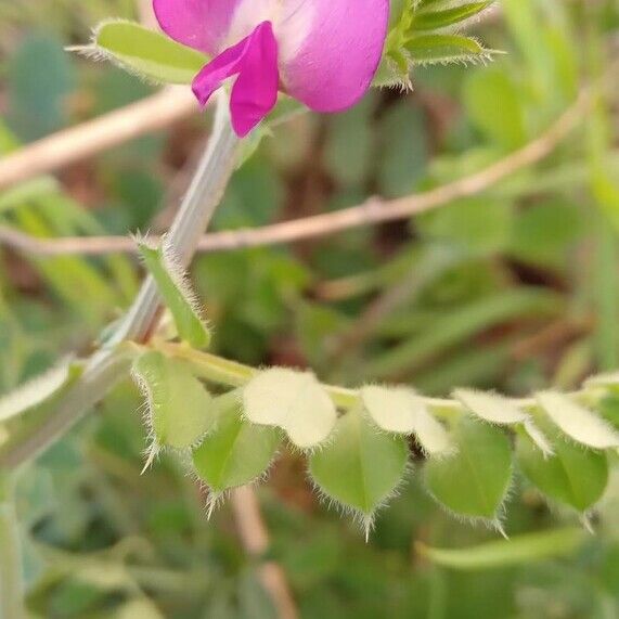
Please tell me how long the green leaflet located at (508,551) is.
21 millimeters
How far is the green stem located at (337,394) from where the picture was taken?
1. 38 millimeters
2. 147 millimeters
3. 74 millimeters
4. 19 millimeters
2
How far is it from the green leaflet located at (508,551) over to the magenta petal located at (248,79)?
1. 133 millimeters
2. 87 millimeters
2
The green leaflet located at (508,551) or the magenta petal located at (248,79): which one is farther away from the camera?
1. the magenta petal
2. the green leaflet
2
